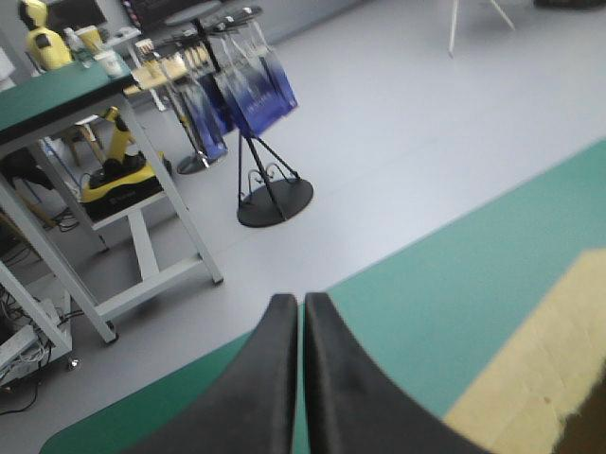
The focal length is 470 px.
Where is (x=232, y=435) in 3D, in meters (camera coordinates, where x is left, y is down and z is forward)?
(0.009, 0.030, 0.061)

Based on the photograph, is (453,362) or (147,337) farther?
(147,337)

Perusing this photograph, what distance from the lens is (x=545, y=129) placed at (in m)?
2.498

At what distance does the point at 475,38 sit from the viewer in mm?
3911

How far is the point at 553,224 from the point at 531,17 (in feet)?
12.276

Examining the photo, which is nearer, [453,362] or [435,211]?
[453,362]

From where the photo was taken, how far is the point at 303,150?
321.9 cm

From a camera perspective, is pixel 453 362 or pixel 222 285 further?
pixel 222 285

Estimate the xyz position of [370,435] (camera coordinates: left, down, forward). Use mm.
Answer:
(-9, 30, 62)

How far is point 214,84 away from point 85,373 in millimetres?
1533

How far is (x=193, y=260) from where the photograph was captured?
93.53 inches

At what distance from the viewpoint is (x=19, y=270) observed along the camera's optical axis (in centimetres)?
312.5

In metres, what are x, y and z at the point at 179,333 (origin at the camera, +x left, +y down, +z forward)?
(0.535, 0.581, 2.101)

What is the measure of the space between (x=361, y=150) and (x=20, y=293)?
77.10 inches

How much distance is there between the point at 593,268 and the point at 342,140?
275.7 centimetres

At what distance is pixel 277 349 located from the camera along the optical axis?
88 mm

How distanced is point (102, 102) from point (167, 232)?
1313mm

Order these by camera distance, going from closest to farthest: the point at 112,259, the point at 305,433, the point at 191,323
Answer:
the point at 305,433 < the point at 191,323 < the point at 112,259

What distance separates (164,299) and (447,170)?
5.233 ft

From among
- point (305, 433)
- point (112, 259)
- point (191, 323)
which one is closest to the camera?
point (305, 433)

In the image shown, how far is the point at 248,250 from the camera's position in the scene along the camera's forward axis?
2459 mm

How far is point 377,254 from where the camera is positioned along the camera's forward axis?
208.9cm

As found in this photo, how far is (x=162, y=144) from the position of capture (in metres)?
4.300
